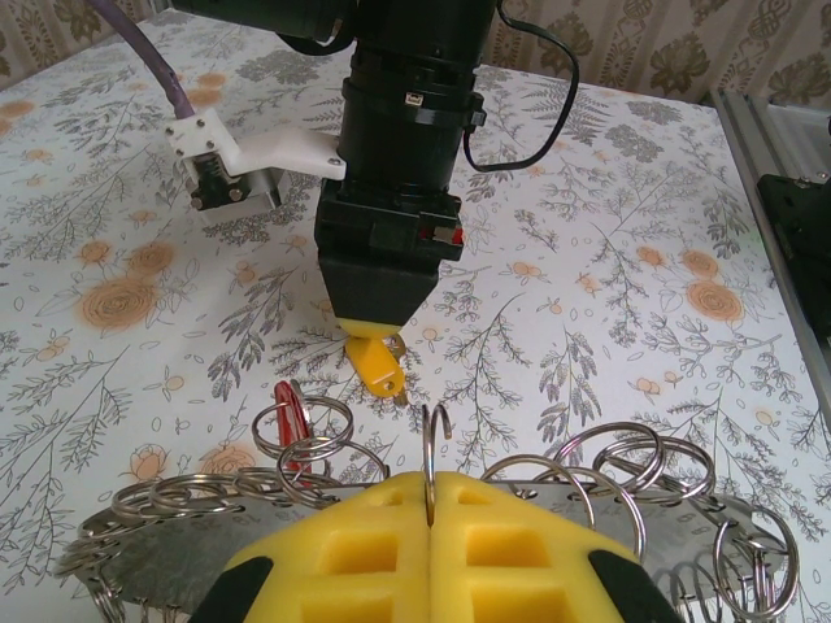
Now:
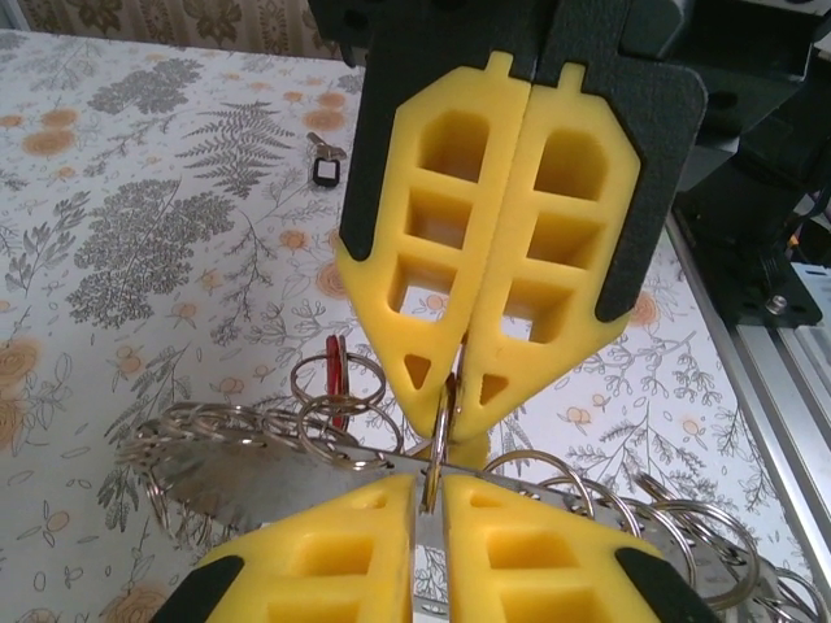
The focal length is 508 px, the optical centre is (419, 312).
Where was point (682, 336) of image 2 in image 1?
[766, 337]
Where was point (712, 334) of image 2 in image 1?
[799, 340]
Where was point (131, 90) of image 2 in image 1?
[272, 64]
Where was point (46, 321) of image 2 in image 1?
[182, 232]
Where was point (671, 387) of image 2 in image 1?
[748, 379]
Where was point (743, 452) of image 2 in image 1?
[819, 450]
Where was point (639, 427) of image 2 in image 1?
[709, 408]
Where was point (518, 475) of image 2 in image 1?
[582, 425]
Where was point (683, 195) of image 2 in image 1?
[785, 209]
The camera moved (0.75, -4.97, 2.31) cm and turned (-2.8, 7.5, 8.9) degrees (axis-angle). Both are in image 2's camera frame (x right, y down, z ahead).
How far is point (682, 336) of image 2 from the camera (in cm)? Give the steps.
Match in image 1: (766, 337)
Lens distortion: small
Without the rotation = (766, 337) rotated by (2.8, -7.5, -8.9) degrees = (674, 266)
Shift in y = 266 - 336 = -70 px
Pixels from centre = 266 - 312 = -46 px
Depth = (focal length * move down - pixels from centre * move ahead) / shift = (508 * (-4.97) - (-46) * 2.31) / (-70) = (-2524.76 - (-106.26)) / (-70) = -2418.5 / (-70) = 34.5 cm
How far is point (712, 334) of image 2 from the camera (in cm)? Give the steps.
Match in image 1: (799, 340)
Lens distortion: small
Without the rotation = (799, 340) rotated by (2.8, -7.5, -8.9) degrees = (703, 264)
Shift in y = 264 - 334 = -70 px
Pixels from centre = 264 - 312 = -48 px
Depth = (focal length * move down - pixels from centre * move ahead) / shift = (508 * (-4.97) - (-48) * 2.31) / (-70) = (-2524.76 - (-110.88)) / (-70) = -2413.88 / (-70) = 34.5 cm
